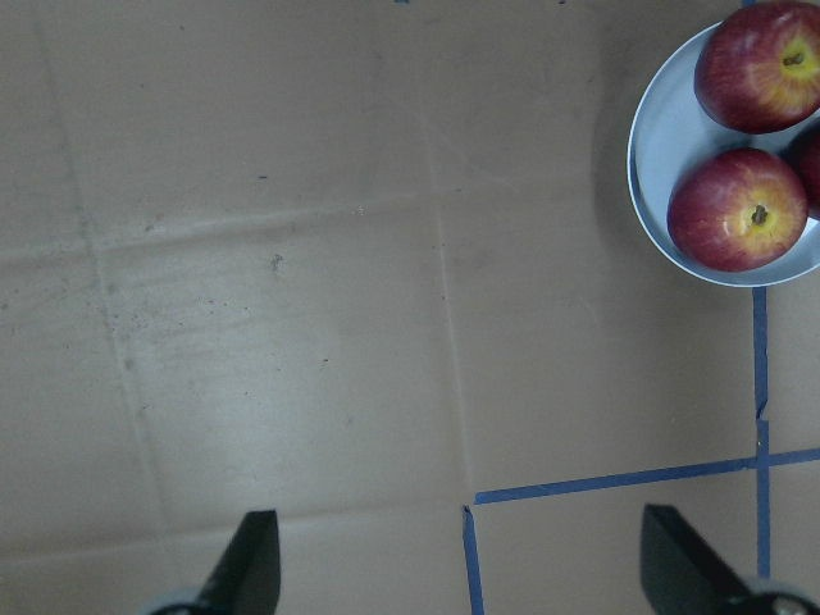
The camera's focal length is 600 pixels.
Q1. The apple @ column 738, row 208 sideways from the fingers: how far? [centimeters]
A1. right by 18.5

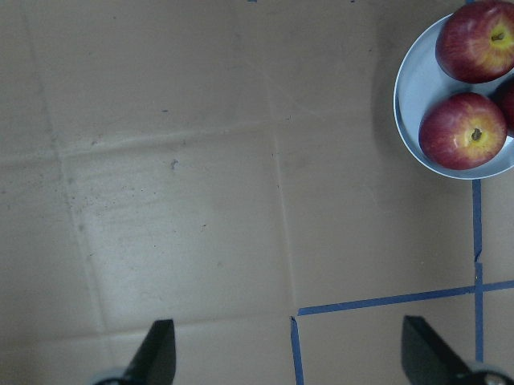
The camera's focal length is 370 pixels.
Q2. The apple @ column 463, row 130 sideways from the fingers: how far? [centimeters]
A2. right by 18.5

